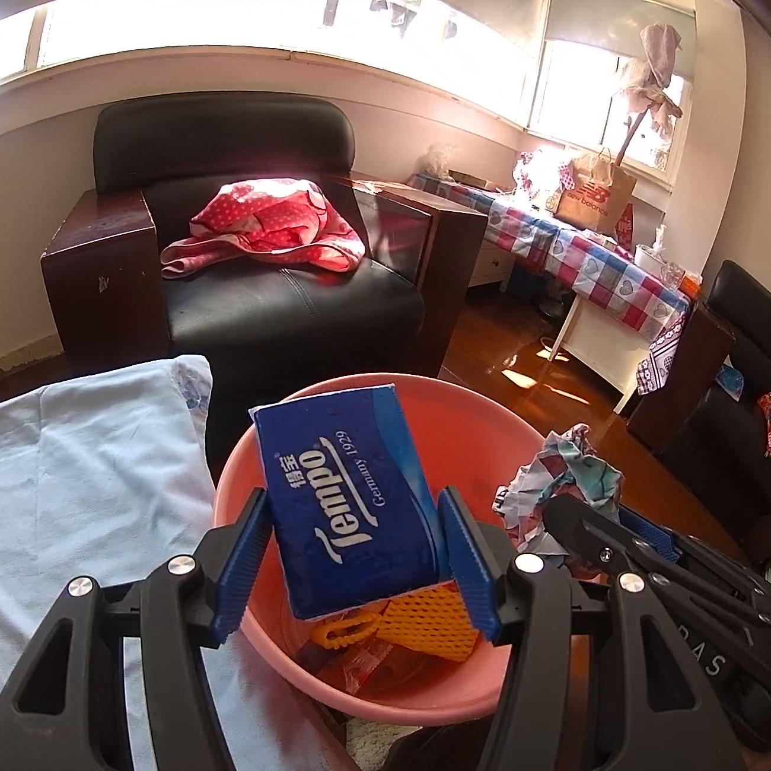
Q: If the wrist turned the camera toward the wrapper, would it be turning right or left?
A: right
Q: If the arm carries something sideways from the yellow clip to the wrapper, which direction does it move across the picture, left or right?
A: right
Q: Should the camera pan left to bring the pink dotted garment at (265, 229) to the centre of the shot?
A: yes
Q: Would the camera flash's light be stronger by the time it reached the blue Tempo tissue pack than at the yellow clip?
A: yes
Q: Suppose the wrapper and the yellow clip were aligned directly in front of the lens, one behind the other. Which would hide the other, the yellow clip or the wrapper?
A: the wrapper
